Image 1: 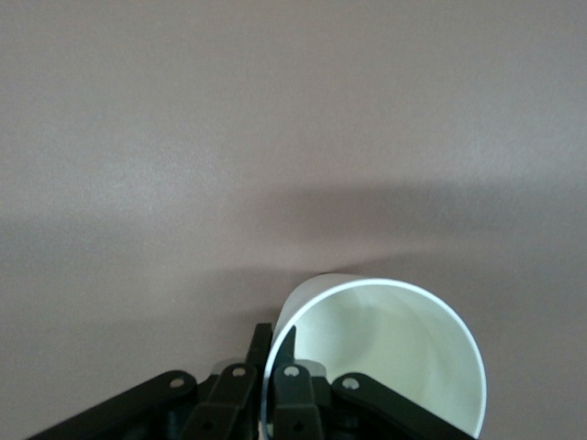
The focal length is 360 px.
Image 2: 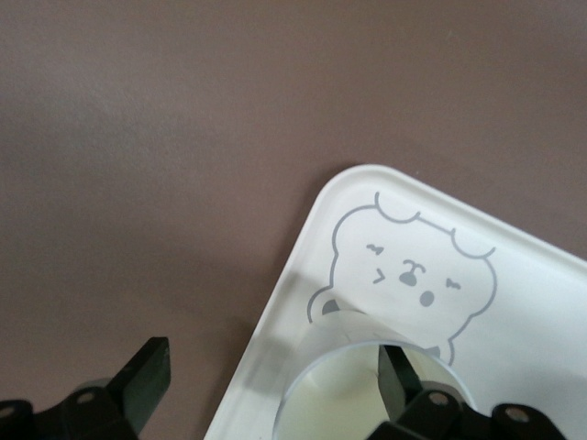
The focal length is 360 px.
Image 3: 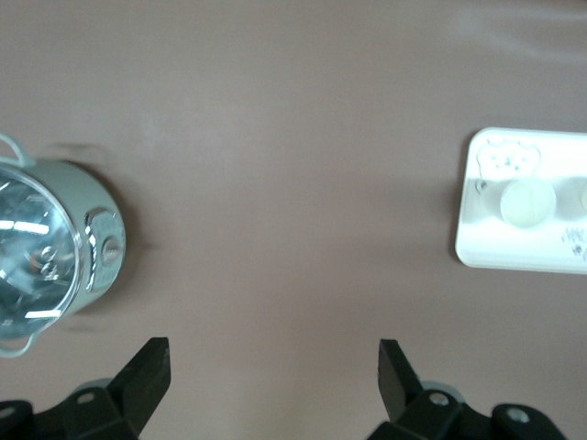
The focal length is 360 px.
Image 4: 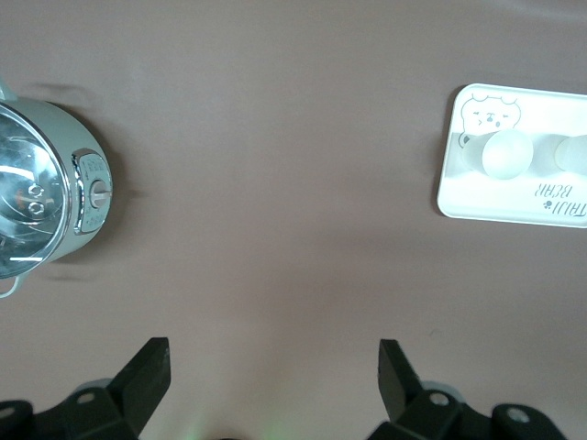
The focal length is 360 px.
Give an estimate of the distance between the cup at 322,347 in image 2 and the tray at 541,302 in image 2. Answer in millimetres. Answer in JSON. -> {"answer_mm": 142}
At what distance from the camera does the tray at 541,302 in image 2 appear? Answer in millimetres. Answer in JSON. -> {"answer_mm": 209}
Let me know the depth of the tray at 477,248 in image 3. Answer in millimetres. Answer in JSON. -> {"answer_mm": 583}
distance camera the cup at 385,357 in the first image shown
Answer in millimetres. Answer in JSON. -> {"answer_mm": 188}
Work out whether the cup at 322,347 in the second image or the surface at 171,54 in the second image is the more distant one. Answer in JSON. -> {"answer": "surface at 171,54 in the second image"}
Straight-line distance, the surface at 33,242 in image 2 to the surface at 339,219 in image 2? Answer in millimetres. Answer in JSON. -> {"answer_mm": 182}
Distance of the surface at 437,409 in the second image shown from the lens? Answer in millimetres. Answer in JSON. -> {"answer_mm": 101}
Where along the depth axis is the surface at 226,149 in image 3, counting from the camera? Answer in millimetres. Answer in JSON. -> {"answer_mm": 572}
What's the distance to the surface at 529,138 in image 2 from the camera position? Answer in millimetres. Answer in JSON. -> {"answer_mm": 207}
